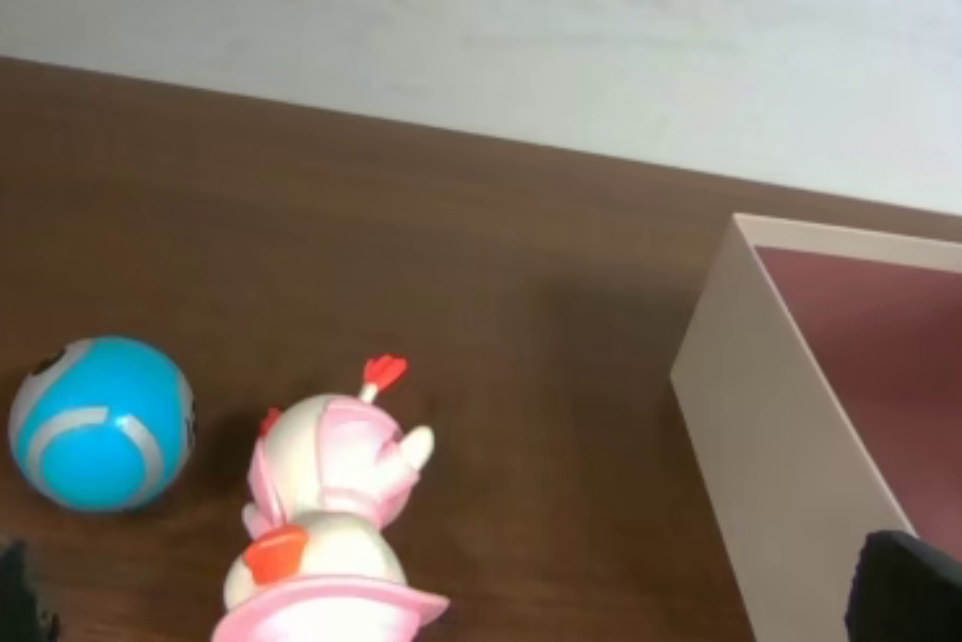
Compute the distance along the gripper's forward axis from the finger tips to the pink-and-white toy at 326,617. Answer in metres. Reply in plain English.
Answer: The remaining forward travel before the fingers are even with the pink-and-white toy at 326,617 is 0.094 metres.
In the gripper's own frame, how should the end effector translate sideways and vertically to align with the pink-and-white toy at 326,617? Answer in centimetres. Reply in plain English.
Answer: The alignment correction needed for the pink-and-white toy at 326,617 in the tool frame is 3.5 centimetres left and 10.9 centimetres down.
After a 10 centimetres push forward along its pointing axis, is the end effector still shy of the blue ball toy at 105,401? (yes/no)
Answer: Yes.
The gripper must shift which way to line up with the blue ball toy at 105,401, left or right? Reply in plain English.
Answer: Relative to the end effector, the blue ball toy at 105,401 falls on the left.
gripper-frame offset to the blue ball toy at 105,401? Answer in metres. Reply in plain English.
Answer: The fingertips will meet the blue ball toy at 105,401 after a gripper-frame move of 0.111 metres left, 0.078 metres down and 0.151 metres forward.
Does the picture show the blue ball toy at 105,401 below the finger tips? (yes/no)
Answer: No.
